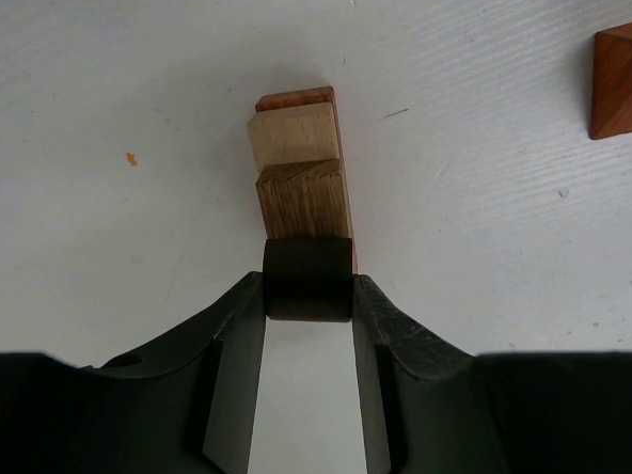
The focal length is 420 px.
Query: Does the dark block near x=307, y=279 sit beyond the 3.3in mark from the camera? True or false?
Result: True.
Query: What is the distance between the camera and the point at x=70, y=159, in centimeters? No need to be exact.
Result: 19cm.
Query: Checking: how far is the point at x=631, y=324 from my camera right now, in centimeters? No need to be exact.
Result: 21cm.
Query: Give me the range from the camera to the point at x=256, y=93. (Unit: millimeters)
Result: 168mm.
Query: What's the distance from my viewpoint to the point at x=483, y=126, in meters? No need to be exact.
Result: 0.17m.
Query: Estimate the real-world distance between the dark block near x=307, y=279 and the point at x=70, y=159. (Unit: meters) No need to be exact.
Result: 0.13m.
